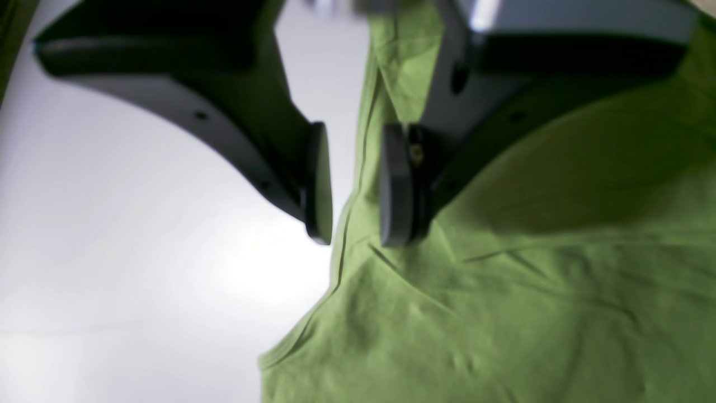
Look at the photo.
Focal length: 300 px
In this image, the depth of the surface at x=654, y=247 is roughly 0.116 m.
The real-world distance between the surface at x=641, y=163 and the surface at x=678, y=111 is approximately 0.025 m.
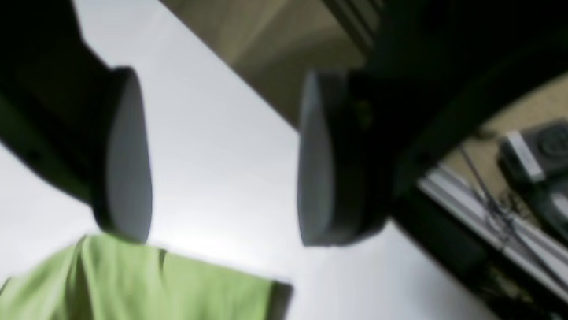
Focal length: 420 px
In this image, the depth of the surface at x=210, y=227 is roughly 0.179 m.
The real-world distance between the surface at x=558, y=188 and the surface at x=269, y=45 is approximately 1.042 m.
